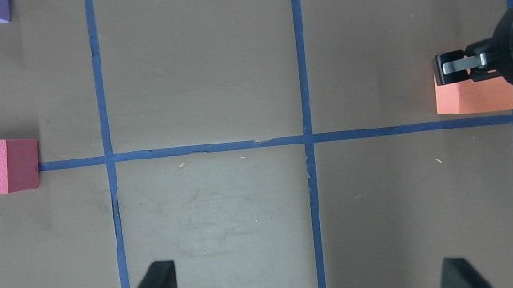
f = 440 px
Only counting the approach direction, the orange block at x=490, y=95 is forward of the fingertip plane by 30.4 centimeters.
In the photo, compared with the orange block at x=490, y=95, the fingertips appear lower.
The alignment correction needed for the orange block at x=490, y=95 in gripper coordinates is 19.8 centimeters to the right and 4.6 centimeters up.
